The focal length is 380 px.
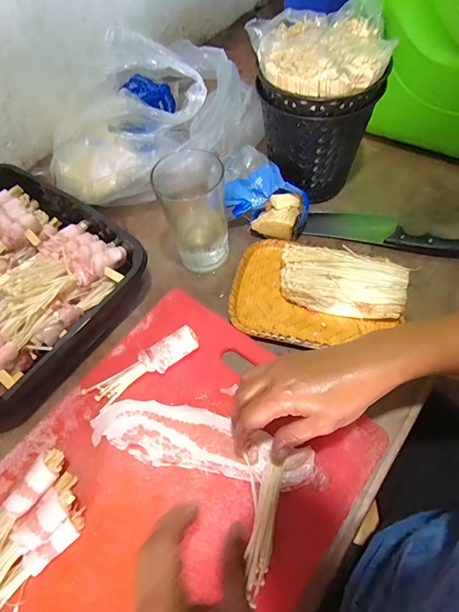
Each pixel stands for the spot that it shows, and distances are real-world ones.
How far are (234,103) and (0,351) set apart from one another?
0.414 meters

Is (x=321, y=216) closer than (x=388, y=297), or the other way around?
(x=388, y=297)

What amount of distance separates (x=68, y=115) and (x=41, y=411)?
14.23 inches

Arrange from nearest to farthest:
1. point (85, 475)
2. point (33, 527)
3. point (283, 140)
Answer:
point (33, 527), point (85, 475), point (283, 140)

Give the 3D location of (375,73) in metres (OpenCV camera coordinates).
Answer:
(0.136, -0.217, 0.355)

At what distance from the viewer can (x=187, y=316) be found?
1.397 feet

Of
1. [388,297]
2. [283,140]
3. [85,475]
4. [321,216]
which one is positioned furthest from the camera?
[321,216]

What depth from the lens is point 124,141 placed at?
44.5 centimetres

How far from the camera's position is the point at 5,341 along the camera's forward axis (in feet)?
1.271

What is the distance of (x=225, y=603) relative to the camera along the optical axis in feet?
0.761

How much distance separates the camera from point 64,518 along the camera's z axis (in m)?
0.313

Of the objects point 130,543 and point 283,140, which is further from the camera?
point 283,140

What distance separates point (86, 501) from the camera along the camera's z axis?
0.340 meters

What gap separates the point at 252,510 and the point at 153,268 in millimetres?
291

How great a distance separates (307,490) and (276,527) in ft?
0.131

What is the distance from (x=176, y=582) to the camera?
22.7 centimetres

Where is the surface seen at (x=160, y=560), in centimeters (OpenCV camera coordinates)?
(-4.3, 15.8, 23.7)

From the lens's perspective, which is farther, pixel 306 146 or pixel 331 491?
pixel 306 146

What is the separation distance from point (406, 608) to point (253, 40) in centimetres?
51.0

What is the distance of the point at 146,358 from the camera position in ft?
1.243

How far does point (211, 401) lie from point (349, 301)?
0.572 feet

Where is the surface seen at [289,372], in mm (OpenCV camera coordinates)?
(45, 50, 290)

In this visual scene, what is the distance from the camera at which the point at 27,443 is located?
0.370 meters
